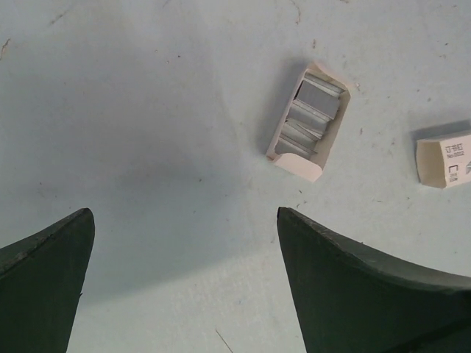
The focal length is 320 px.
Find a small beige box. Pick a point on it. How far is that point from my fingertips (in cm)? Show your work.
Where the fingertips would meet: pixel (185, 215), depth ≈ 14.9 cm
Small beige box: pixel (456, 157), depth ≈ 19.4 cm
Forward = object depth − fingertip depth = 19.4 − 14.9 = 4.5 cm
Right of the fingertips ≈ 16.8 cm
Down from the fingertips ≈ -3.0 cm
Total distance = √(forward² + right² + down²) = √(4.5² + 16.8² + (-3.0)²) = 17.6 cm
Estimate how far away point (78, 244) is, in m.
0.13
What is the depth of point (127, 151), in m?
0.17
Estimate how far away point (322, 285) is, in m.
0.10
